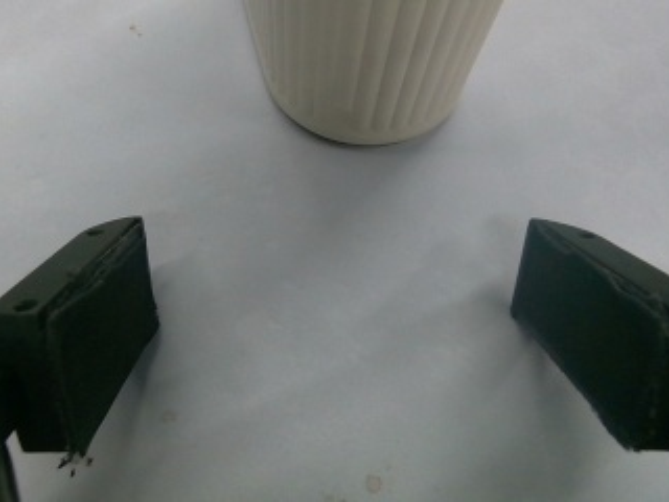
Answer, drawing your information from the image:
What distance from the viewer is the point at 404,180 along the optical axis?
0.120 m

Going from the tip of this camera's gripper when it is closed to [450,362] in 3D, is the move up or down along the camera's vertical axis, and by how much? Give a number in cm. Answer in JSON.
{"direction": "down", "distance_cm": 2.2}

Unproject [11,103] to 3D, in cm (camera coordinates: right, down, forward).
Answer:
(-9.0, -4.1, 12.0)

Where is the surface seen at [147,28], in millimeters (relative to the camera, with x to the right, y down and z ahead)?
(-58, -69, 136)

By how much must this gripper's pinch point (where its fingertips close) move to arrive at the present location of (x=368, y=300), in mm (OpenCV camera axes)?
(5, 9, -6)

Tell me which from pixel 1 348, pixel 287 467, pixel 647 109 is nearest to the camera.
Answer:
pixel 1 348

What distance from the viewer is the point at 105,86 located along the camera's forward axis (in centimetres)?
12.5

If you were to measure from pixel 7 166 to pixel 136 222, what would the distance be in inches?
2.19

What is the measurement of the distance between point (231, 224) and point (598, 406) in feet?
0.272

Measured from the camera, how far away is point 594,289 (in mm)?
75

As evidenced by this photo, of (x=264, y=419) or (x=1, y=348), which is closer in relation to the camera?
(x=1, y=348)

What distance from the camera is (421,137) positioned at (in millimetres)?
126

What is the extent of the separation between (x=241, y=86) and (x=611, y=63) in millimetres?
112

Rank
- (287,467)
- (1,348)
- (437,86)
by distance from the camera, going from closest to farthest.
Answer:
1. (1,348)
2. (287,467)
3. (437,86)

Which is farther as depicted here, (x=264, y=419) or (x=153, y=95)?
(x=153, y=95)

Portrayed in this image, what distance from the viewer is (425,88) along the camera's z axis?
0.108m

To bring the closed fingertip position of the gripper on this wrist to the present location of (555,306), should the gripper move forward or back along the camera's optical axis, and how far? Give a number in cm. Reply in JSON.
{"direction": "back", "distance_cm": 2.7}

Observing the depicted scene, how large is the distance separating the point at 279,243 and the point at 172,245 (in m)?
0.026

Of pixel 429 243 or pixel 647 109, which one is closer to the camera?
pixel 429 243

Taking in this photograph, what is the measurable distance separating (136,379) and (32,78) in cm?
9.4

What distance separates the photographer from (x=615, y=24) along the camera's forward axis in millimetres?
151

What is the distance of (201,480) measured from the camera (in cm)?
8.7

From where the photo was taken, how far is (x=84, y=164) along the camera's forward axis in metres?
0.114

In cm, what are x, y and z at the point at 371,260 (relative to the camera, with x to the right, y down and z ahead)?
(0.9, 0.2, 11.0)

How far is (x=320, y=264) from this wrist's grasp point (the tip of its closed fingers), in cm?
0.7

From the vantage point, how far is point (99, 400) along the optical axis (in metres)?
0.070

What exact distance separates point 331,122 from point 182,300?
0.057 metres
